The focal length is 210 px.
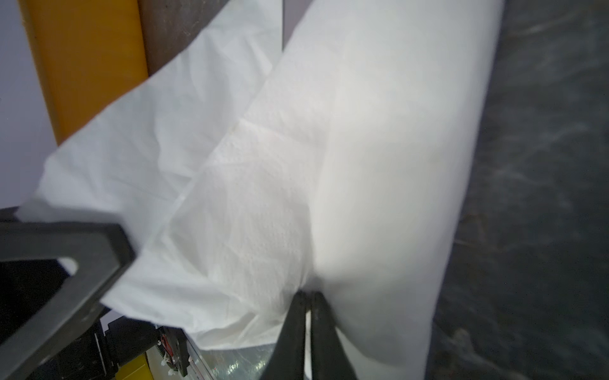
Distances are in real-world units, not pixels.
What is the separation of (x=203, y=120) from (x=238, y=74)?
0.072 ft

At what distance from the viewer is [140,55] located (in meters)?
0.18

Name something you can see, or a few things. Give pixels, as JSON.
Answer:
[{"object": "paper napkin", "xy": [379, 148]}]

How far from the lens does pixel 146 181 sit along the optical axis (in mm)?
79

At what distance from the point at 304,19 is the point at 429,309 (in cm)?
9.0

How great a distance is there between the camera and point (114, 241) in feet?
0.24

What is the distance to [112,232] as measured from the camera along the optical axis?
73mm

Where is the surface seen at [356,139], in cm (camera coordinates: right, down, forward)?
(1.4, -1.2, 6.1)

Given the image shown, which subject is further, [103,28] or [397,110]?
[103,28]

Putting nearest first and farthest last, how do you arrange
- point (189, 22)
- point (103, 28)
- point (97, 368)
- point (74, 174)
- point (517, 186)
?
1. point (517, 186)
2. point (74, 174)
3. point (189, 22)
4. point (103, 28)
5. point (97, 368)

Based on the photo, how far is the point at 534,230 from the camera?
48mm

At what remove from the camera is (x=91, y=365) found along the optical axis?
10.56 inches

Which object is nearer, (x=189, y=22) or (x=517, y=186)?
(x=517, y=186)

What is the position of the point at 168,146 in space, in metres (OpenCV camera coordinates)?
(-0.055, -0.013, 0.084)

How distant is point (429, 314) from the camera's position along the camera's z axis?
66mm

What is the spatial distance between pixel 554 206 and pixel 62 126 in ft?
0.81

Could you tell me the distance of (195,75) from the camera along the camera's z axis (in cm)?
9.0

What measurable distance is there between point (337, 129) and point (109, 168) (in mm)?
82
